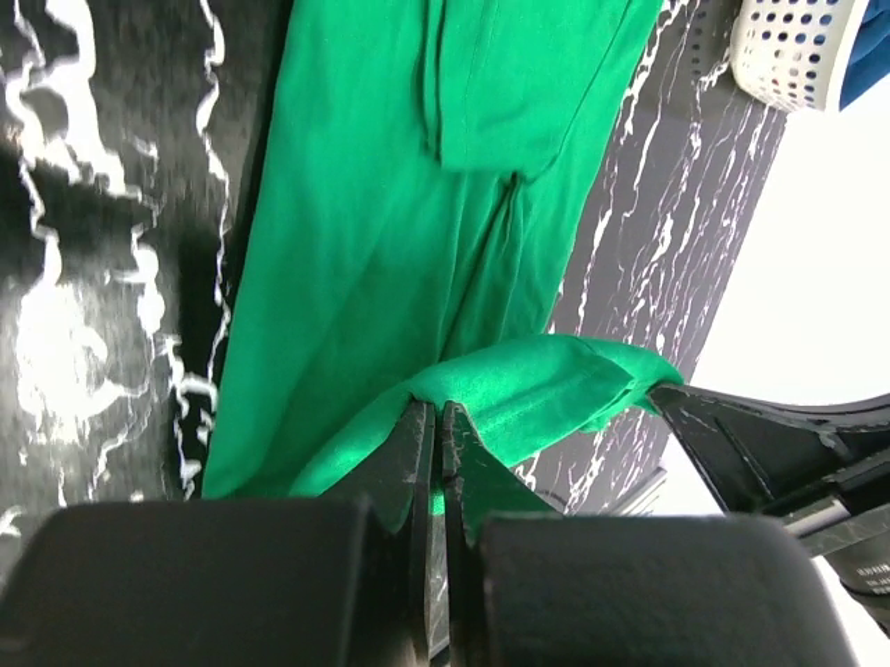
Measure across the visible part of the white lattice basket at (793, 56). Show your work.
Real span ≈ 8.6 cm
Opposite edges: (730, 53), (848, 56)
Apparent span = sqrt((848 - 730)^2 + (56 - 53)^2) = 118 px
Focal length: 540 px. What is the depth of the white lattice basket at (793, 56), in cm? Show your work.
Distance = focal length * real span / apparent span = 540 * 8.6 / 118 = 39.4 cm
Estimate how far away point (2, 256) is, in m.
0.144
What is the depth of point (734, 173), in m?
0.551
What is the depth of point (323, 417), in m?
0.242
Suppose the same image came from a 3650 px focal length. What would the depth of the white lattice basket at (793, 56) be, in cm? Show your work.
Distance = focal length * real span / apparent span = 3650 * 8.6 / 118 = 266.0 cm
